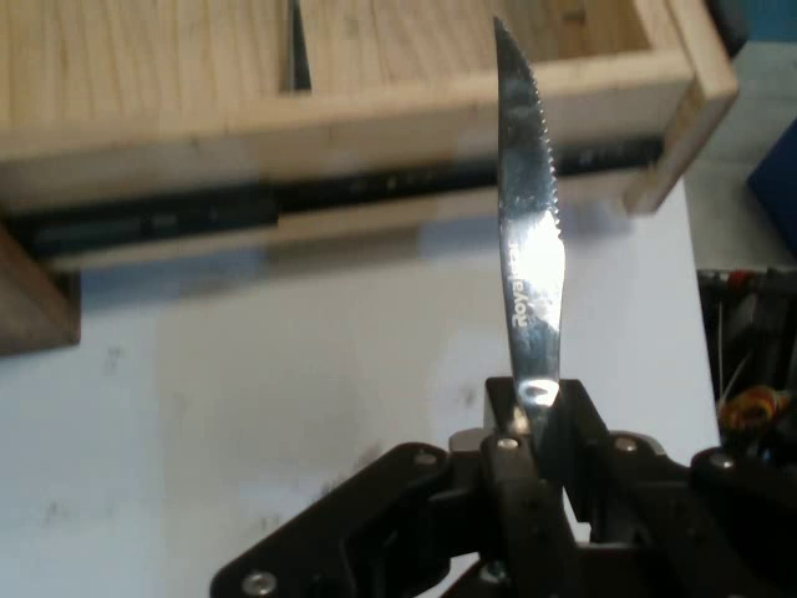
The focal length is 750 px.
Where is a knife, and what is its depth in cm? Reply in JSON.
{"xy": [532, 249], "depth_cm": 18.1}
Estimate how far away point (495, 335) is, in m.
0.404
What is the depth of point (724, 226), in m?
1.124
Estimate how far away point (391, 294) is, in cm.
41.0
